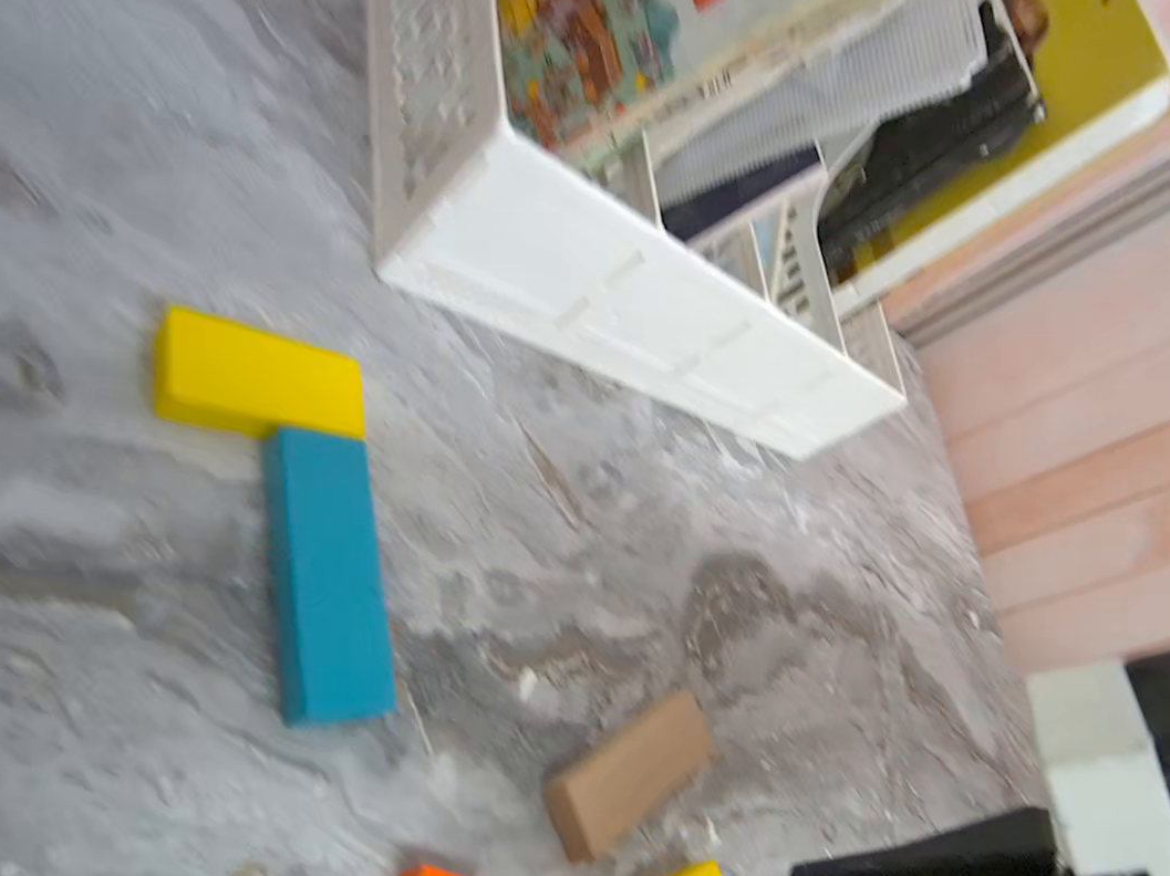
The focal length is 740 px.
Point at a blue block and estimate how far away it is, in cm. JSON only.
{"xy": [322, 522], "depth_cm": 24.0}
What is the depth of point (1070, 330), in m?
0.79
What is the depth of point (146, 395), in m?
0.23
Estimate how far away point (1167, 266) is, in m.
0.74
